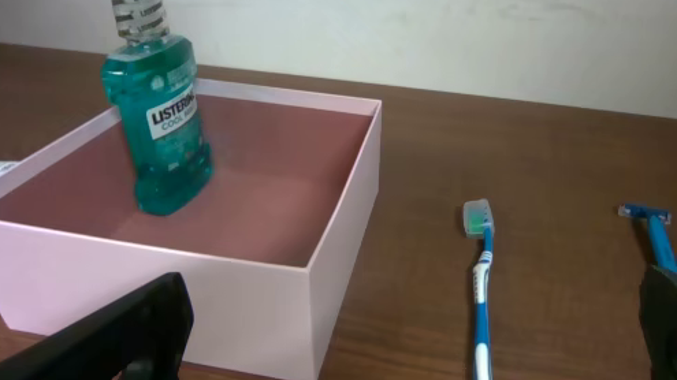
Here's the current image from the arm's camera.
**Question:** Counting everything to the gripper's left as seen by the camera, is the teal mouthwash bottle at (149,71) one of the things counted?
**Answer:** Yes

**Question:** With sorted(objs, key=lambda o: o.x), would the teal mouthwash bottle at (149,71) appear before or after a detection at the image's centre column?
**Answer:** Before

